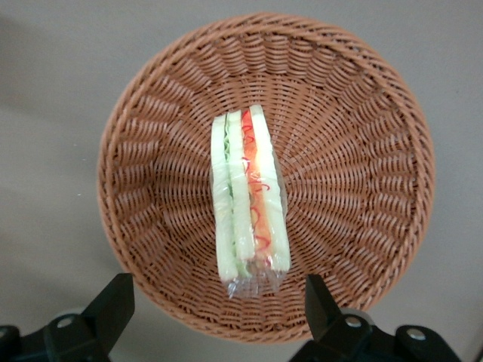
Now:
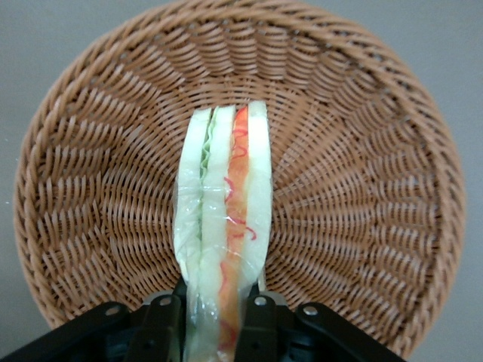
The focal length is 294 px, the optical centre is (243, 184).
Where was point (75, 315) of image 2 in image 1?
[148, 270]
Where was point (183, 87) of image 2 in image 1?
[210, 87]
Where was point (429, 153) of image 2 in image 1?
[402, 115]
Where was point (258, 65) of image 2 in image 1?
[266, 64]
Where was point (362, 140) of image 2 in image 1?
[352, 113]
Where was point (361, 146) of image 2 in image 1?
[352, 117]
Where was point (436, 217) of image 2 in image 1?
[414, 163]
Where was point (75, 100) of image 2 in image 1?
[136, 106]
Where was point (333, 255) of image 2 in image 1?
[339, 205]
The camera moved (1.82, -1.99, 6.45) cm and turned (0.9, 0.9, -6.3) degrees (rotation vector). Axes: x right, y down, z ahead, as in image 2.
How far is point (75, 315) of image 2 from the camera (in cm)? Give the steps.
Same point in image 1: (148, 270)
Lens distortion: small
With the camera's turn undone = (148, 270) rotated by (-0.9, -0.9, 6.3) degrees = (133, 264)
Parallax in x = 133 - 75 = 58 px
Pixels from centre = 133 - 243 = -110 px
Depth = (focal length × move right - pixels from centre × move ahead) / parallax = (294 × 1.82 - (-110) × 6.45) / 58 = (535.08 - (-709.5)) / 58 = 1244.58 / 58 = 21.5 cm
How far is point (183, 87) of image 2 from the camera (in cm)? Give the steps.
Same point in image 1: (210, 87)
Lens distortion: small
With the camera's turn undone = (210, 87) rotated by (-0.9, -0.9, 6.3) degrees = (216, 89)
Parallax in x = 216 - 183 = 33 px
Pixels from centre = 216 - 243 = -27 px
Depth = (focal length × move right - pixels from centre × move ahead) / parallax = (294 × 1.82 - (-27) × 6.45) / 33 = (535.08 - (-174.15)) / 33 = 709.23 / 33 = 21.5 cm
